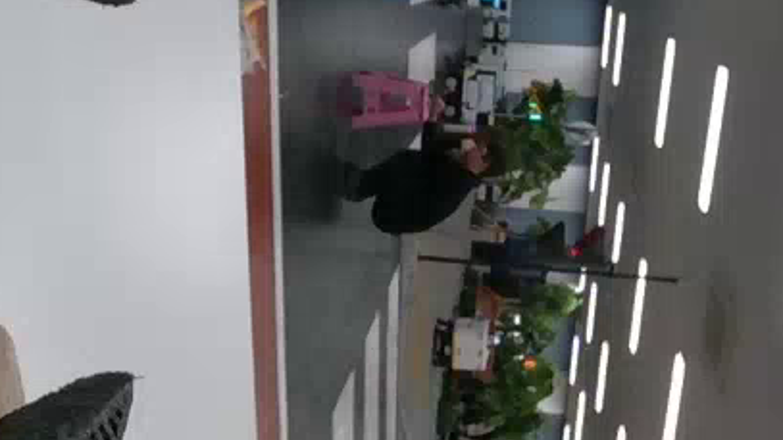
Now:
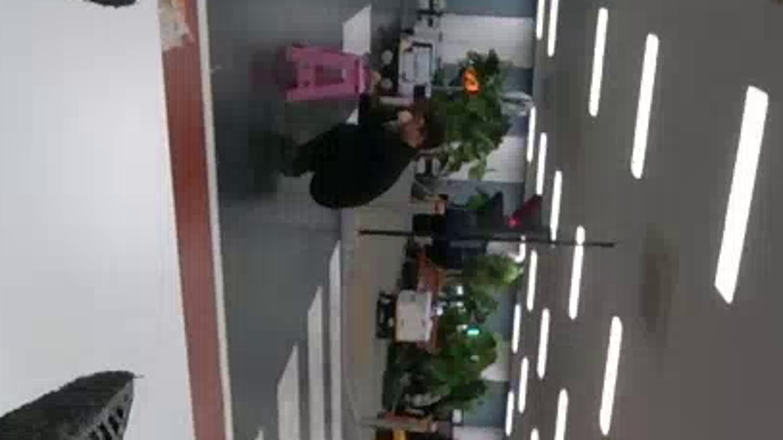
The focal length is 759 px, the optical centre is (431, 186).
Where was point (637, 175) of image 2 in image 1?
[704, 209]
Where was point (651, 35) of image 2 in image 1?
[721, 66]
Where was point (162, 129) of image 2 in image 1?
[240, 162]
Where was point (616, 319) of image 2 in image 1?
[679, 356]
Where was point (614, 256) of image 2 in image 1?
[678, 291]
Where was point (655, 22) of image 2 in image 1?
[726, 53]
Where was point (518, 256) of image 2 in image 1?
[578, 287]
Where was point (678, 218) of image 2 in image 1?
[746, 254]
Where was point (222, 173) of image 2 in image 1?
[287, 197]
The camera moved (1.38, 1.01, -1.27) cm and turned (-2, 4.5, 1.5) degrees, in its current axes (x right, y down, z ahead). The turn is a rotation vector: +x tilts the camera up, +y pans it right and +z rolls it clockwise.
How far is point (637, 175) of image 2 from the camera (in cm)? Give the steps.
Same point in image 1: (704, 209)
Lens distortion: small
Without the rotation = (704, 209) rotated by (2, -4.5, -1.5) degrees = (638, 176)
Shift in x = 638 - 637 = 1 px, too small to triangulate
Estimated depth ≈ 693.9 cm
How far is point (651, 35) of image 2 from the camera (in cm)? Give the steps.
Same point in image 1: (721, 66)
Lens distortion: small
Without the rotation = (721, 66) rotated by (2, -4.5, -1.5) degrees = (653, 36)
Shift in x = 653 - 651 = 2 px, too small to triangulate
Estimated depth ≈ 662.2 cm
